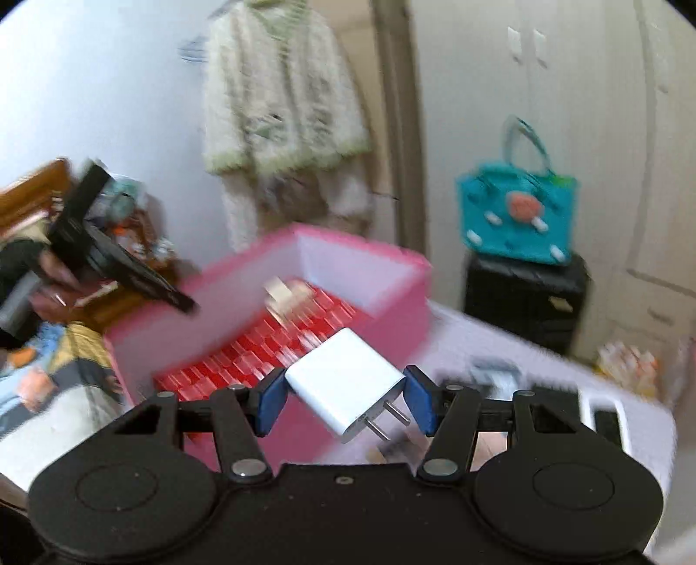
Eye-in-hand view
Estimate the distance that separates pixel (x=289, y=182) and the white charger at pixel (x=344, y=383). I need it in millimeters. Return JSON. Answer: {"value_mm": 1341}
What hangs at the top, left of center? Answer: A cream-colored garment
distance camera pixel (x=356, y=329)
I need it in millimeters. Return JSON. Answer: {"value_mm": 245}
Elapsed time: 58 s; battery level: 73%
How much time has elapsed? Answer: The elapsed time is 58 seconds.
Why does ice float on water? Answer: Ice floats because it is less dense than liquid water.
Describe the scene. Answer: A black gripper with blue pads holds a small white plug-in adapter in a cluttered room. Behind it, a pale table holds an open pink box with red items inside and some other small objects. Clothes hang on the wall, pale cupboards stand on the right, and a person's hand holds a black device on the left.
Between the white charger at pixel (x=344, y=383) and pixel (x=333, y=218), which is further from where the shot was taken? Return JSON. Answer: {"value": "pixel (x=333, y=218)"}
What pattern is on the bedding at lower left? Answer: Wide stripes or bands
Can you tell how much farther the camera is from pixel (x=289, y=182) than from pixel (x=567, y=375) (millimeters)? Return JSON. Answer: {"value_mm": 1031}
